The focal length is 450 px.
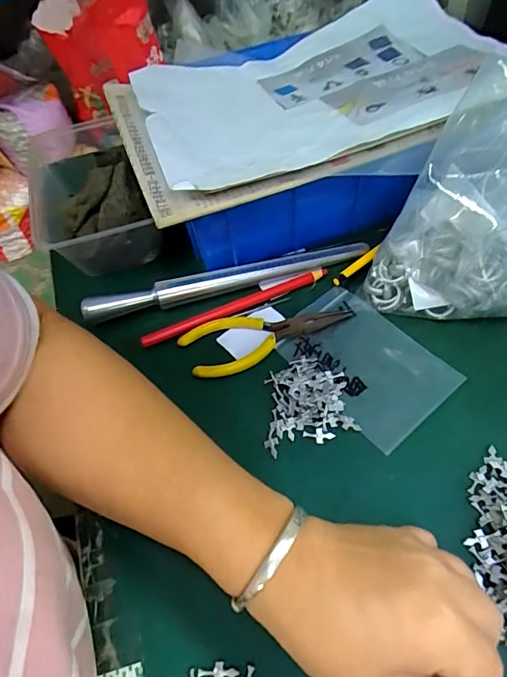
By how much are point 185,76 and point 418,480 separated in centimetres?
40.3

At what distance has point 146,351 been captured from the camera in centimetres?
35.9

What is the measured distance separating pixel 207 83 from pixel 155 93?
51 mm

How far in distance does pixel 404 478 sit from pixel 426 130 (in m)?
0.24

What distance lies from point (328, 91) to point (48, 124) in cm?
173.0

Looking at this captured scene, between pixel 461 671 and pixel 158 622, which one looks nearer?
pixel 461 671

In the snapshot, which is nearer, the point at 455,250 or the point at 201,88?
the point at 455,250

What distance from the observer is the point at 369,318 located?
14.00 inches

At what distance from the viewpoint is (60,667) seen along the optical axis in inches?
7.17

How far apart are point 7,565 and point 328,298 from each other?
277 mm

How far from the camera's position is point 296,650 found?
193 mm

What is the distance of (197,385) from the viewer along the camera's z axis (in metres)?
0.34

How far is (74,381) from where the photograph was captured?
0.782 ft

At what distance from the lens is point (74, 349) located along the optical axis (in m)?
0.25

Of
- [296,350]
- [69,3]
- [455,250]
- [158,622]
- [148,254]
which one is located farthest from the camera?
[69,3]

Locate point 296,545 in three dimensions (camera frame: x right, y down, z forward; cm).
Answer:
(2.0, 9.4, 20.4)

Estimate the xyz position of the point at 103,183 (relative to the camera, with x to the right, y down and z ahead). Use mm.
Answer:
(-131, -135, 391)

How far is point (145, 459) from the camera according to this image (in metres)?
0.23

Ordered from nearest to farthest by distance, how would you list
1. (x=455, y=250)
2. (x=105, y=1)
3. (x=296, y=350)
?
(x=455, y=250)
(x=296, y=350)
(x=105, y=1)

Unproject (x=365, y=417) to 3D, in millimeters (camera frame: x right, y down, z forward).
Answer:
(77, 55, 310)

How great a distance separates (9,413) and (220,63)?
392 mm

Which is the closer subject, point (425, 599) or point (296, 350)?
point (425, 599)

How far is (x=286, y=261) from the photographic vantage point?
380 millimetres
